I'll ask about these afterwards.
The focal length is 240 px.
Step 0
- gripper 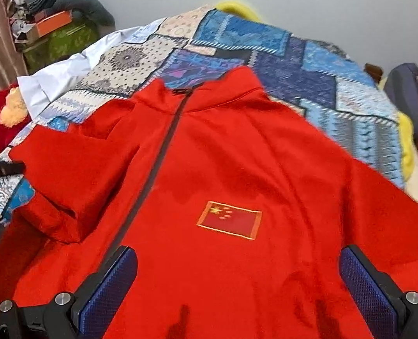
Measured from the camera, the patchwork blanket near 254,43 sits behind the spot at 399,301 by 52 centimetres.
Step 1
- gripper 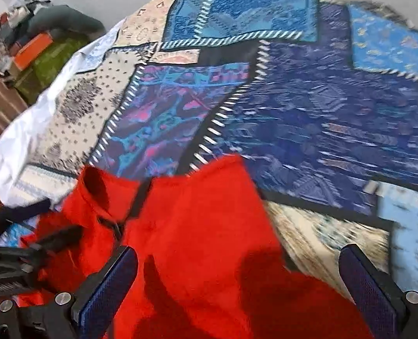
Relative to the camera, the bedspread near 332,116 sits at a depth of 18 centimetres.
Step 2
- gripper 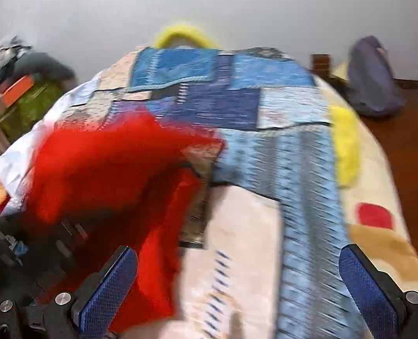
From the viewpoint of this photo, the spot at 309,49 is 124 centimetres away.
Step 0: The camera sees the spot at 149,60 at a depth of 58 centimetres.
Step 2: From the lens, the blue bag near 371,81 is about 104 centimetres away.
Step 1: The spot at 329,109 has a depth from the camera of 19 centimetres.
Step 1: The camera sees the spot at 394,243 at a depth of 12 centimetres.
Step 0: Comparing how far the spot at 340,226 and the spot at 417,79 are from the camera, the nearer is the spot at 340,226.
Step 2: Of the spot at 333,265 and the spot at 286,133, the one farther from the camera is the spot at 286,133.
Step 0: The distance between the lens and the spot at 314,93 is 41 centimetres.
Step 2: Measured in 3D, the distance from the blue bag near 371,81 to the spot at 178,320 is 140 centimetres.
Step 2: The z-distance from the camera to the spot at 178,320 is 22 centimetres.
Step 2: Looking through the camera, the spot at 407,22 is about 89 centimetres away.
